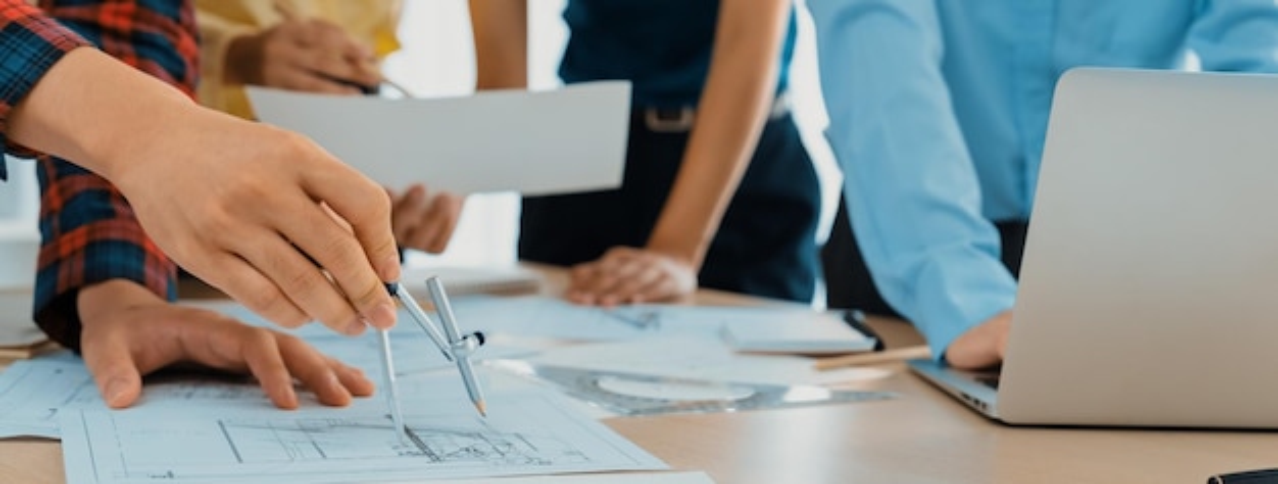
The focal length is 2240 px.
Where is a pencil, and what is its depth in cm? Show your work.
Position in the image: (872, 358)
Edges: (813, 366), (929, 350)
Size in the image = sqrt((929 - 813)**2 + (366 - 350)**2) = 117 px
True size ~ 9.5 cm
Depth = focal length * true size / size in the image = 2240 * 9.5 / 117 = 181.9 cm
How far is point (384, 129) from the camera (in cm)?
211.8
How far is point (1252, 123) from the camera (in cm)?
142.8
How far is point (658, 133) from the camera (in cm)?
277.1
